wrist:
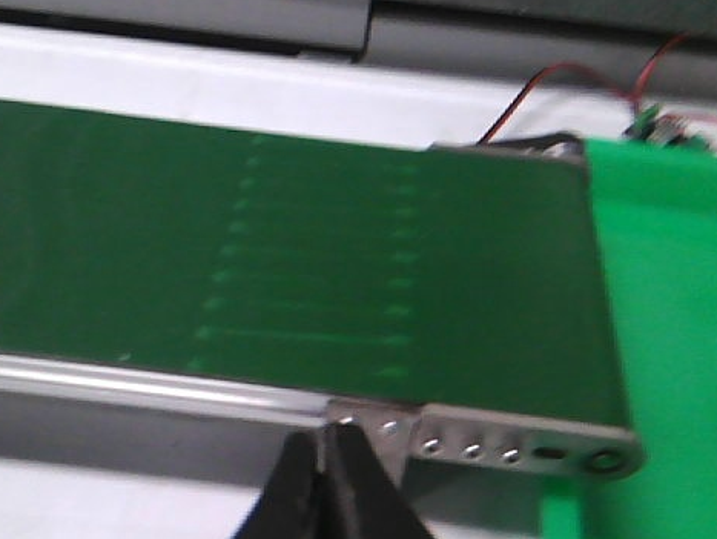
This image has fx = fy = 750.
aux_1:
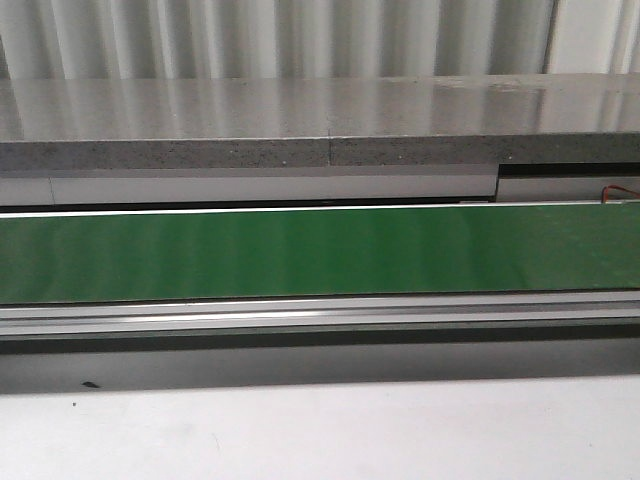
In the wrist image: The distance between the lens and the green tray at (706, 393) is 372 millimeters.
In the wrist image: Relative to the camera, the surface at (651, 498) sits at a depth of 329 millimeters.
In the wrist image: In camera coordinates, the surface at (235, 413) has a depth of 277 millimeters.
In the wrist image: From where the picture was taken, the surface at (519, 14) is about 515 millimeters away.
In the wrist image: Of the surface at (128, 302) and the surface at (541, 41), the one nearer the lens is the surface at (128, 302).
